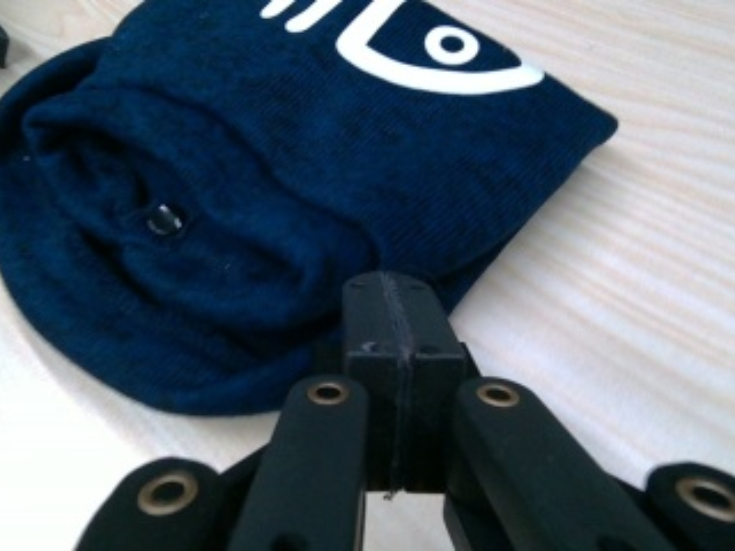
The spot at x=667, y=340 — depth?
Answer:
16.4 centimetres
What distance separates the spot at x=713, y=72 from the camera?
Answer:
22.1 centimetres
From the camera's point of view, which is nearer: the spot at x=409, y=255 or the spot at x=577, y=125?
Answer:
the spot at x=409, y=255
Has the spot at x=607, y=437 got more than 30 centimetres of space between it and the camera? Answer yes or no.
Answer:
no
